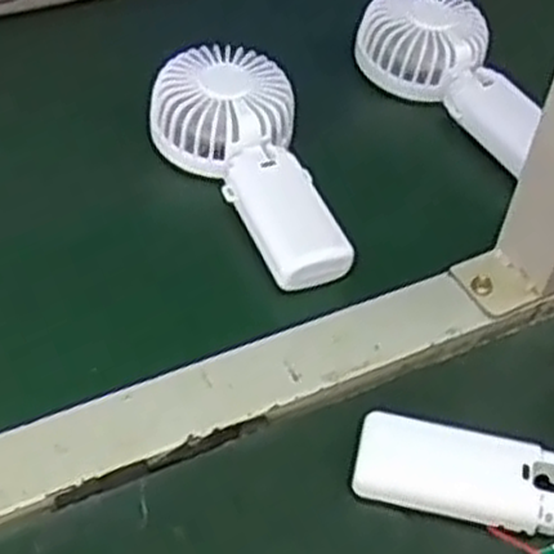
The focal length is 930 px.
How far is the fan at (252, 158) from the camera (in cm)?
54.3
